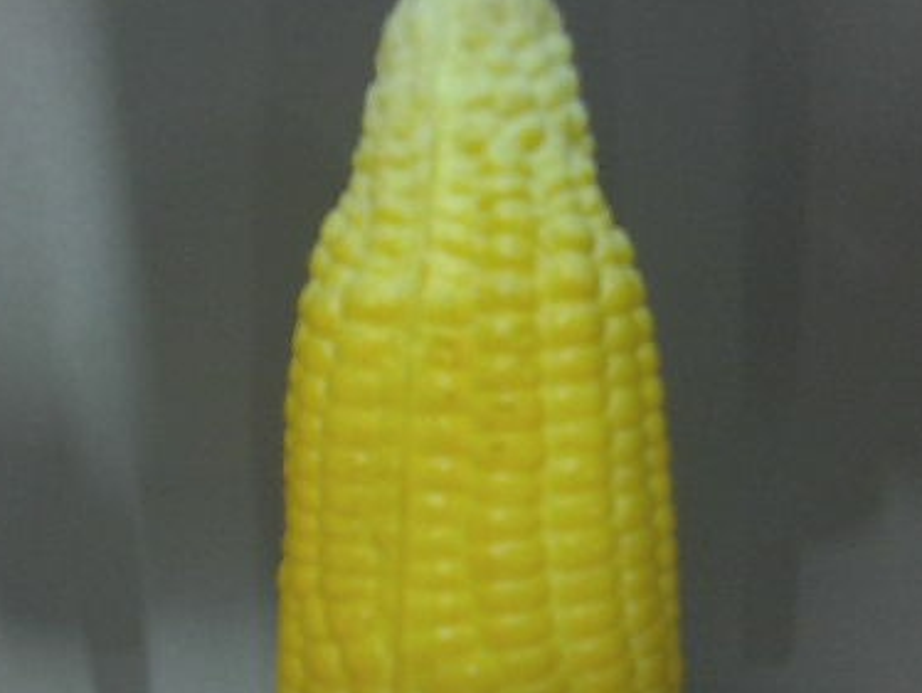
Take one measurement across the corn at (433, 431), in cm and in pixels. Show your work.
Actual size: about 4.2 cm
Opposite edges: (287, 431), (664, 431)
Apparent size = 664 - 287 = 377 px
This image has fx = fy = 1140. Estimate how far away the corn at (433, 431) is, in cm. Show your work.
Depth = focal length * actual size / apparent size = 1140 * 4.2 / 377 = 12.7 cm
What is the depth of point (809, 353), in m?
0.160
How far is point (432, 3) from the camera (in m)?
0.118
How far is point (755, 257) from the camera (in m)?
0.156
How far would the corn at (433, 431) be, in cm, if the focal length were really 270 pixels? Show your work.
Depth = focal length * actual size / apparent size = 270 * 4.2 / 377 = 3.0 cm
